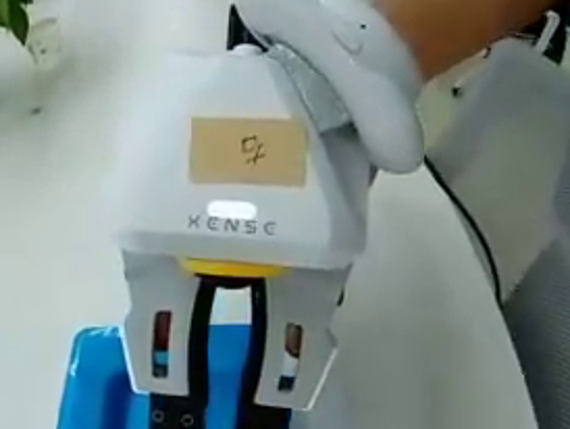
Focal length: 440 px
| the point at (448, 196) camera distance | 417 mm. |
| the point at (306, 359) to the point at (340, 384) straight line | 132 mm. |
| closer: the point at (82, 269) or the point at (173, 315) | The point at (173, 315). |
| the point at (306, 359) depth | 164 mm. |
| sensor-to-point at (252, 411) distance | 161 mm. |
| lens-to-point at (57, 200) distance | 408 mm. |
